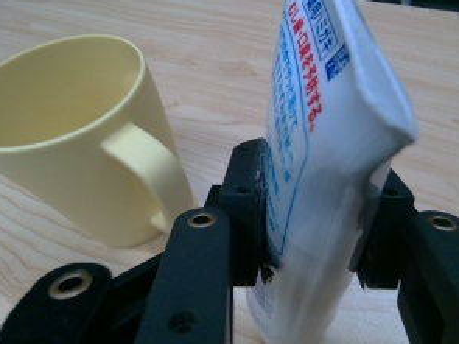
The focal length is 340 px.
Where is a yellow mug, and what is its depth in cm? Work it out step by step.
Location: (58, 117)
Edge pixels: (31, 51), (108, 244)
Span in the image = sqrt((108 - 31)^2 + (244 - 51)^2) = 208 px
Actual span: about 11.5 cm
Distance = focal length * actual span / span in the image = 340 * 11.5 / 208 = 18.8 cm
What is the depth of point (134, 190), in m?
0.169
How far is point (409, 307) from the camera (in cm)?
7.3
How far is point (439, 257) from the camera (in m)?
0.062
